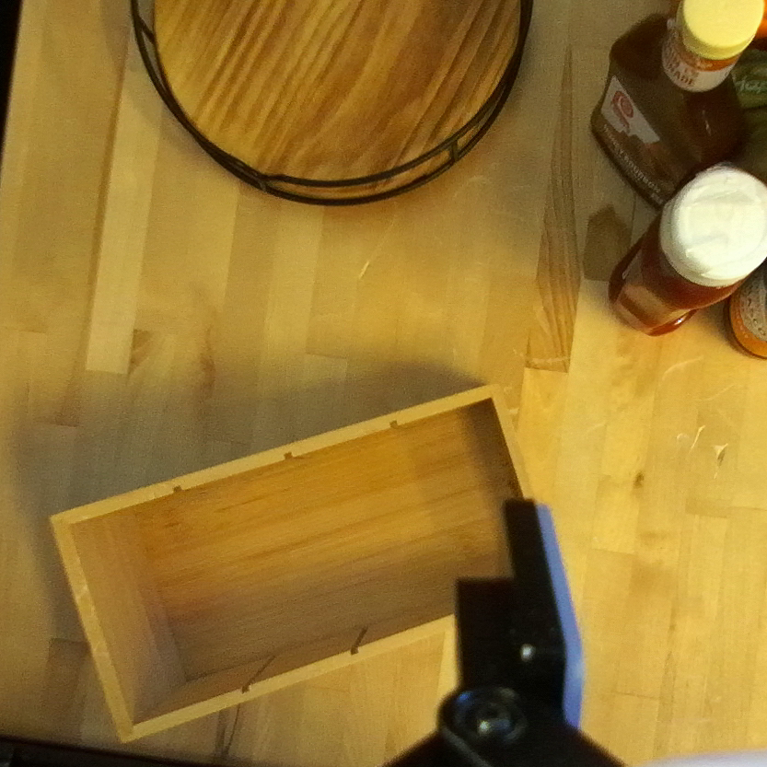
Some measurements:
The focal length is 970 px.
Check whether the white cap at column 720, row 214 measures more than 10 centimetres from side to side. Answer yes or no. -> No.
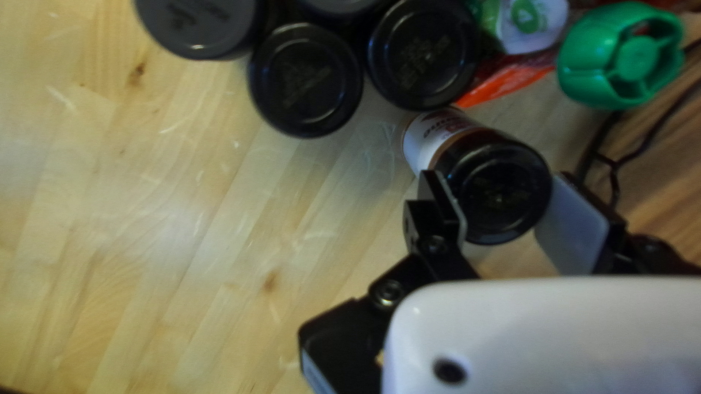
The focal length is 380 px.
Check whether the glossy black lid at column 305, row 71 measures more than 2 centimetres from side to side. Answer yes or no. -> Yes.
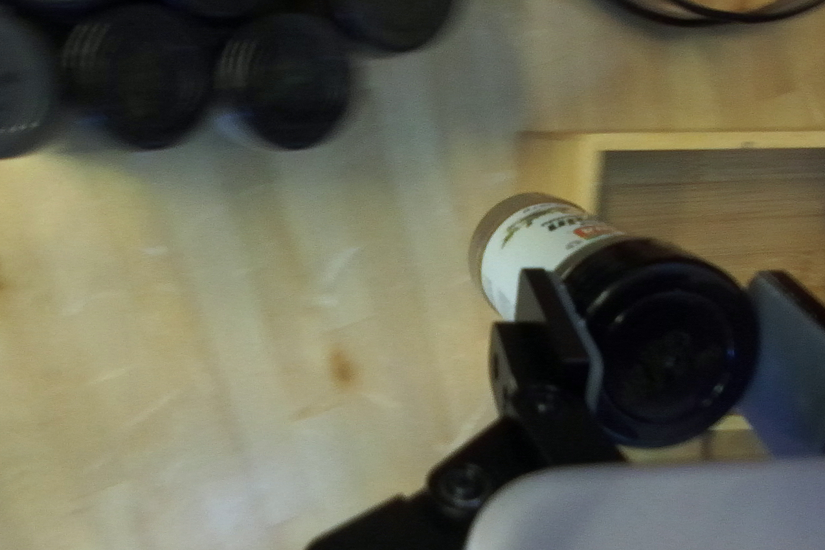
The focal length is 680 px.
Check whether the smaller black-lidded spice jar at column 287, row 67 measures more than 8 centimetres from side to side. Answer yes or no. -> No.
